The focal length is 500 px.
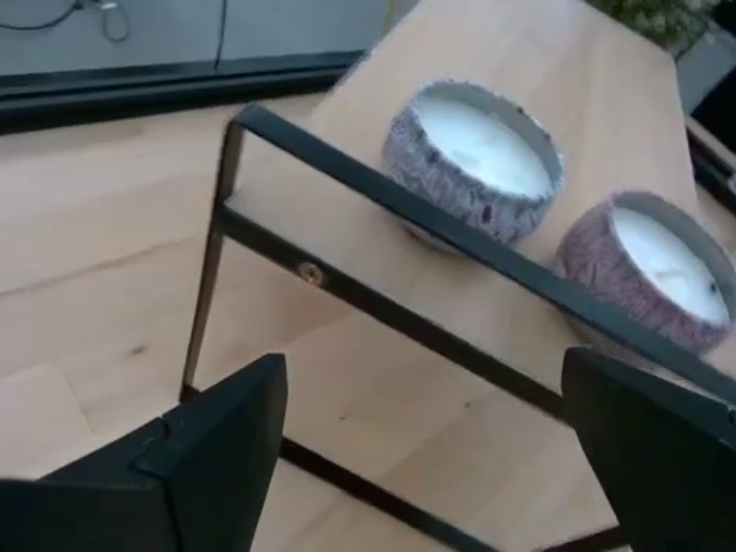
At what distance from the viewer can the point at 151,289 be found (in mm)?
294

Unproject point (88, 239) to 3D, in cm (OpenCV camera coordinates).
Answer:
(-16.7, -2.1, 29.7)

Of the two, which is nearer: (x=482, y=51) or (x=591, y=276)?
(x=591, y=276)

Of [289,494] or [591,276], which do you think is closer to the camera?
[591,276]

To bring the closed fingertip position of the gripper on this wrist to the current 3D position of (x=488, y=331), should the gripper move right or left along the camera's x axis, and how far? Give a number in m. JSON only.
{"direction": "right", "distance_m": 0.028}

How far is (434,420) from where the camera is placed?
30.9 centimetres

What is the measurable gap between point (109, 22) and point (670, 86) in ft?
6.525

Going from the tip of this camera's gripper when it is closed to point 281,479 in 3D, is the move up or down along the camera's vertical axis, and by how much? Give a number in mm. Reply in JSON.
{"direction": "down", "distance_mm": 86}

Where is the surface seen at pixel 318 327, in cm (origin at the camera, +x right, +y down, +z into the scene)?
(-3.2, 3.3, 32.0)

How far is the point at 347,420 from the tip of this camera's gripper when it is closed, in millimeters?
193

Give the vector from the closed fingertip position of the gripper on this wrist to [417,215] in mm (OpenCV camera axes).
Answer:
(2, -36, 23)

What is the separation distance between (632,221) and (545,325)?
0.049m

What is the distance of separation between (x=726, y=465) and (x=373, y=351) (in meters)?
0.266

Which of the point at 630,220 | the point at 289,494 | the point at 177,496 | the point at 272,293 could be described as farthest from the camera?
the point at 272,293

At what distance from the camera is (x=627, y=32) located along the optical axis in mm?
415

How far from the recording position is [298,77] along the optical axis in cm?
44.4

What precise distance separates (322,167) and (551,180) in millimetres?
85

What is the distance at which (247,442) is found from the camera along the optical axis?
83 millimetres

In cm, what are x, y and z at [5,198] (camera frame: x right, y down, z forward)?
(-21.4, -4.6, 29.3)

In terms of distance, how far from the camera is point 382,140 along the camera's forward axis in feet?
0.671

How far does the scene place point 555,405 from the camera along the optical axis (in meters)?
0.160

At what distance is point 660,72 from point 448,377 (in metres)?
0.293

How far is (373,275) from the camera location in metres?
0.159

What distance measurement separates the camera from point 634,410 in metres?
0.080

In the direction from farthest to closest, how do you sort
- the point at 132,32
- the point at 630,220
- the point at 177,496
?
the point at 132,32 > the point at 630,220 > the point at 177,496

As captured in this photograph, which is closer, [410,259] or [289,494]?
[410,259]

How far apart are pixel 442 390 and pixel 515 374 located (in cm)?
17.1
